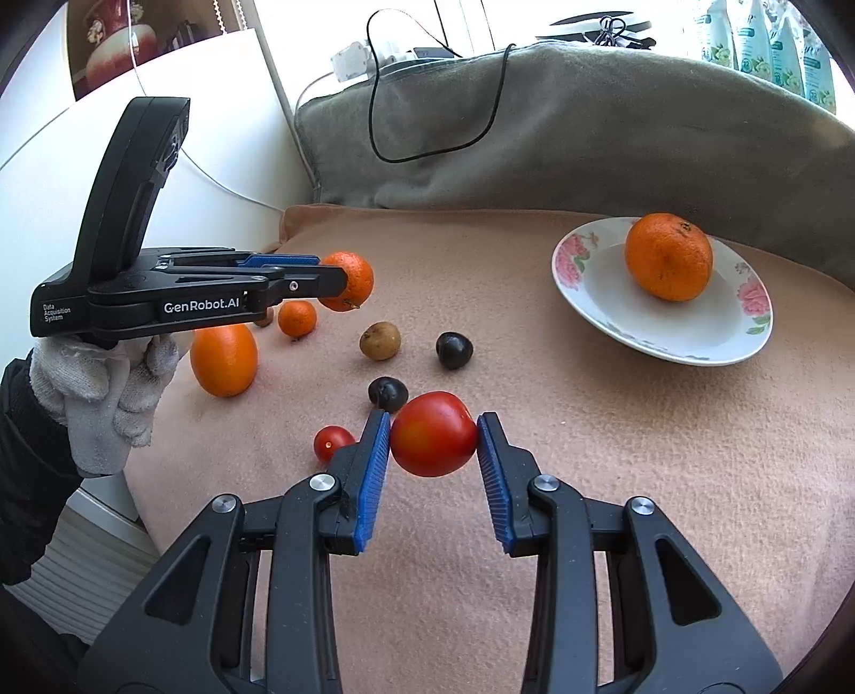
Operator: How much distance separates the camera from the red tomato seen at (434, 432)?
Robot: 10.6 centimetres.
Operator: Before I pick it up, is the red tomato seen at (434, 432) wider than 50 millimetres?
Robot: No
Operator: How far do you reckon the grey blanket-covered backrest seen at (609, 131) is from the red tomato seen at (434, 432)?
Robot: roughly 28.5 centimetres
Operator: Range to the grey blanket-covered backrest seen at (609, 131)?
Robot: It's about 21.5 centimetres away.
